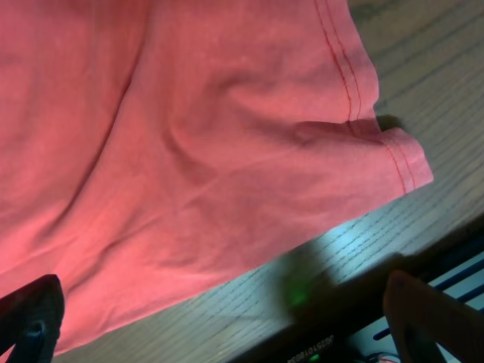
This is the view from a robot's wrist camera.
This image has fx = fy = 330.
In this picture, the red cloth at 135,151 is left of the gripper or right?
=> left
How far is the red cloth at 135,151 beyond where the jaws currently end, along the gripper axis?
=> roughly 5.8 in
